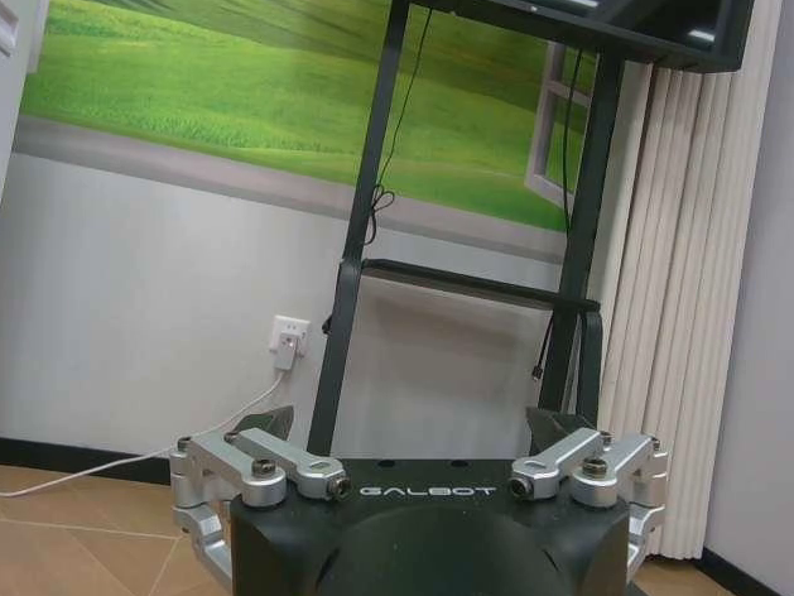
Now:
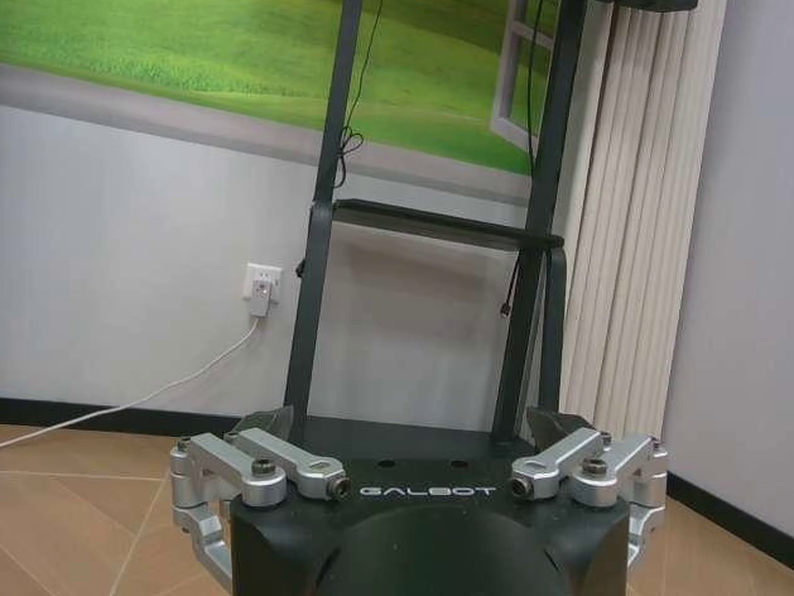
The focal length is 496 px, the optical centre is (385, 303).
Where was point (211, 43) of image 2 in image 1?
[251, 102]
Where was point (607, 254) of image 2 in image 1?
[647, 316]
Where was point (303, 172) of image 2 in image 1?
[334, 226]
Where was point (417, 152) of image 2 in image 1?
[449, 207]
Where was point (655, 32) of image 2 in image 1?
[697, 92]
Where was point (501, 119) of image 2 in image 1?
[536, 176]
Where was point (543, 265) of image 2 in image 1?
[578, 328]
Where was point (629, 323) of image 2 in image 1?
[670, 390]
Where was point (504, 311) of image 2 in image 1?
[535, 374]
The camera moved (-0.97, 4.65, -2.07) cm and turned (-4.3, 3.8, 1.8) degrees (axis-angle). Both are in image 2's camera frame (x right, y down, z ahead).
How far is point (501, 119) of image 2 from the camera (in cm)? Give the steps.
In image 1: (536, 176)
Lens distortion: small
Corrected for the turn = (536, 176) rotated by (4.3, -3.8, -1.8) degrees = (499, 134)
Shift in y = 134 − 119 = 15 px
Pixels from centre = 134 − 303 = -169 px
Depth = (focal length × move down − pixels from centre × move ahead) / shift = (496 × 4.65 − (-169) × (-2.07)) / 15 = (2306.4 − 349.83) / 15 = 1956.57 / 15 = 130.4 cm
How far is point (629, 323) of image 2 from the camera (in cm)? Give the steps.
In image 1: (670, 390)
Lens distortion: small
Corrected for the turn = (670, 390) rotated by (4.3, -3.8, -1.8) degrees = (627, 342)
Shift in y = 342 − 323 = 19 px
Pixels from centre = 342 − 303 = 39 px
Depth = (focal length × move down − pixels from centre × move ahead) / shift = (496 × 4.65 − 39 × (-2.07)) / 19 = (2306.4 − (-80.73)) / 19 = 2387.13 / 19 = 125.6 cm
